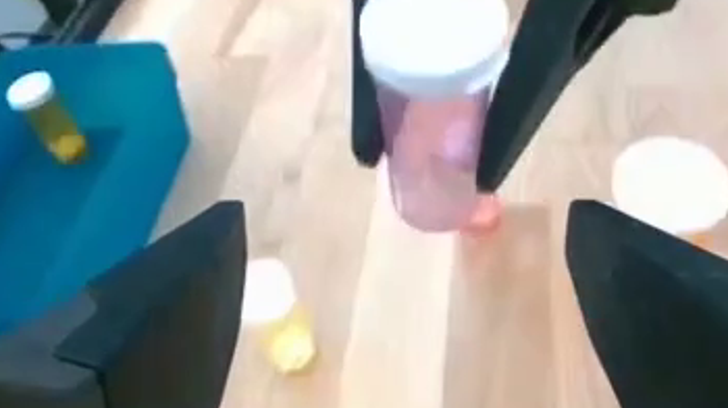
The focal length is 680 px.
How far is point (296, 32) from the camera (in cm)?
50.0
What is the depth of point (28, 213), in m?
0.419
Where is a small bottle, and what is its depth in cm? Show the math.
Pixel: (32, 96)
Edges: (21, 75), (70, 163)
Span in pixels = sqrt((70 - 21)**2 + (163 - 75)**2) = 101 px
Real span ~ 6.5 cm
Depth = focal length * real span / span in pixels = 680 * 6.5 / 101 = 43.8 cm
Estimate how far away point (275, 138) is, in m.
0.427
